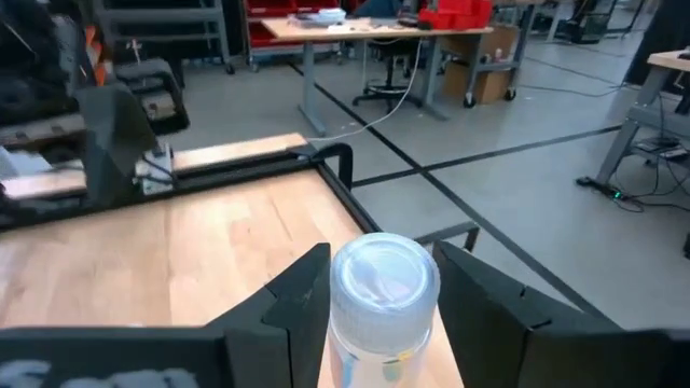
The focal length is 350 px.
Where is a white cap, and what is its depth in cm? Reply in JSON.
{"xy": [384, 269], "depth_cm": 10.0}
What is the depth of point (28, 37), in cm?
20.6
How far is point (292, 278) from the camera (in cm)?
7.8
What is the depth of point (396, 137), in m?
2.81
